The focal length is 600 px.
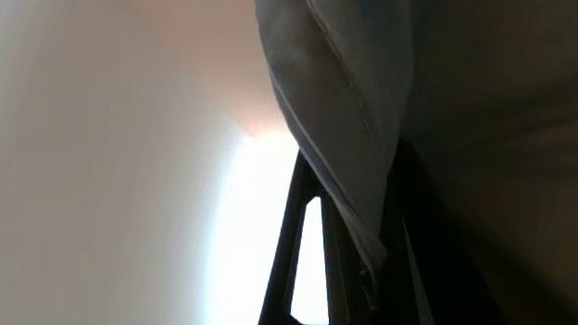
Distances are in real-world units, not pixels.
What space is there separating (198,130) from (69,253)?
0.719m

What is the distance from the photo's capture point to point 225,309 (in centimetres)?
210.1

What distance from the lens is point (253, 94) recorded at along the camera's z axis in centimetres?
226.0

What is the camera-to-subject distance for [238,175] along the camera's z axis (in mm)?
2316

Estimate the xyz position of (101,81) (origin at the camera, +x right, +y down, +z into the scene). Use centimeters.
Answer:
(-53.3, -23.2, 173.7)

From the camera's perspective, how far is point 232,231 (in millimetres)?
2217

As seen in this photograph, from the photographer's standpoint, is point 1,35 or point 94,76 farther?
point 94,76

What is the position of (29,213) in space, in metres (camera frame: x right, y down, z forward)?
(-0.617, 0.122, 1.450)

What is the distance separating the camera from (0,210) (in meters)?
1.386

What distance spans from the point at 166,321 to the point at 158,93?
0.718 m

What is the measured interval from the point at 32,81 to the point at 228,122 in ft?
2.889

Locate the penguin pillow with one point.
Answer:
(349, 68)

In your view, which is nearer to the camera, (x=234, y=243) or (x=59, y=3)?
(x=59, y=3)

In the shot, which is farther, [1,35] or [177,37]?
[177,37]

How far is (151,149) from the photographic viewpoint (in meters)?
1.880

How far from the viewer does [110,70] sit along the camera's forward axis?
177.5 centimetres

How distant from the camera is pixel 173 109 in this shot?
201.8cm

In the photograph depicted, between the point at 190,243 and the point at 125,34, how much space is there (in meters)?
0.690
